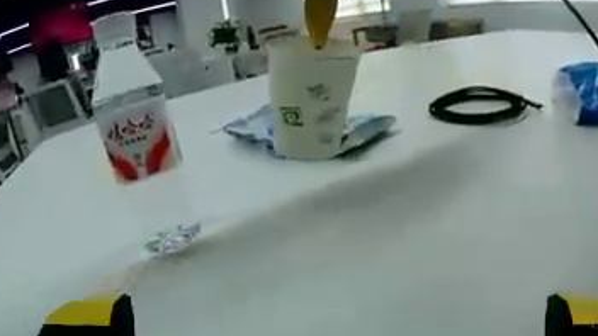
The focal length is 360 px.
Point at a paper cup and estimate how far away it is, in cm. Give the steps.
Location: (311, 80)
Opposite edges: (270, 98), (349, 98)
Span in the image = 349 − 270 = 79 px
Actual span ≈ 5.5 cm
Distance from the camera = focal length × actual span ÷ span in the image = 360 × 5.5 ÷ 79 = 25.1 cm
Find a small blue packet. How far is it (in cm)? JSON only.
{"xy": [595, 94], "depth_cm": 35.8}
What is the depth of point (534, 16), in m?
2.292
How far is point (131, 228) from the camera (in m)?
0.275
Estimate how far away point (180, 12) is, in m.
5.373
